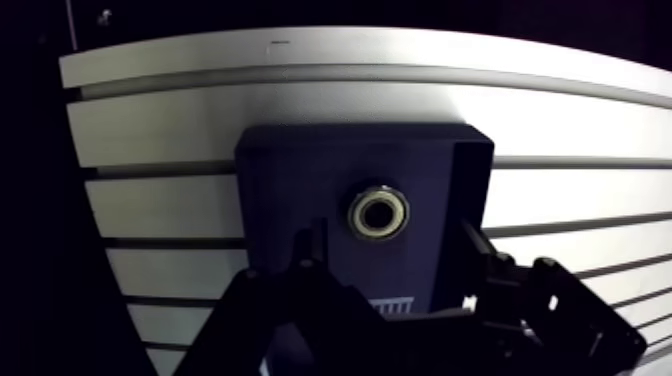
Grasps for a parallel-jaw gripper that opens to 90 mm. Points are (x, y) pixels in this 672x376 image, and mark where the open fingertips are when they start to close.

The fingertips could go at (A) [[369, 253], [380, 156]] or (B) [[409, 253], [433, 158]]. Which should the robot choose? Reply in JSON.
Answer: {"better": "A", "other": "misses"}

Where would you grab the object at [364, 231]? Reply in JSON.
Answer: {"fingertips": [[329, 224], [423, 192]]}

